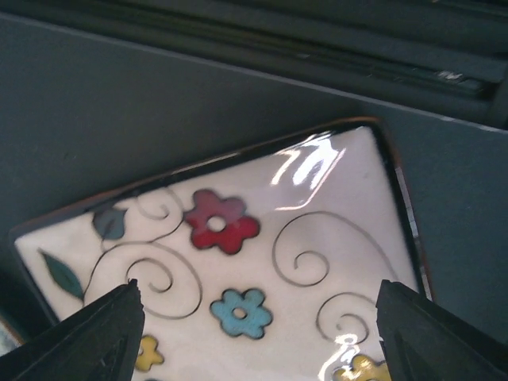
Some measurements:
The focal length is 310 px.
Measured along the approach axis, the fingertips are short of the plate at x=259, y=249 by 0.057 m.
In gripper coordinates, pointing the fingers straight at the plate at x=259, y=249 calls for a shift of 0.001 m to the right and 0.023 m down.
